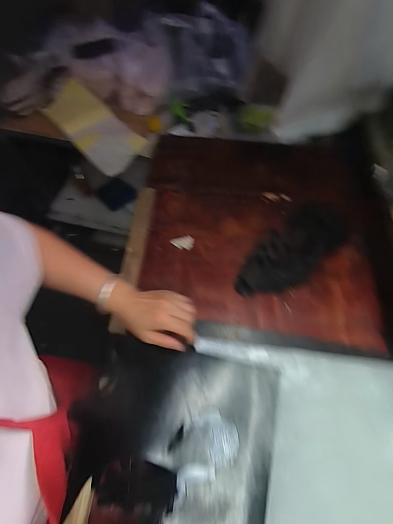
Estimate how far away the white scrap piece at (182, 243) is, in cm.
58.9
